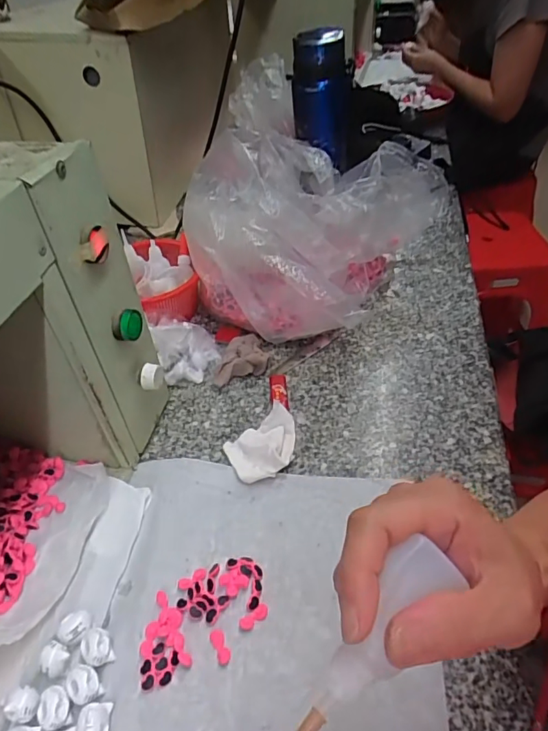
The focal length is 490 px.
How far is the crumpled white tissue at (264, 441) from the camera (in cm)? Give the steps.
Endpoints: (234, 471), (294, 422)
True size ≈ 7.8 cm
Apparent size = √((294 - 234)² + (471 - 422)²) = 77 px
Distance from the camera = focal length × true size / apparent size = 490 × 7.8 / 77 = 49.6 cm
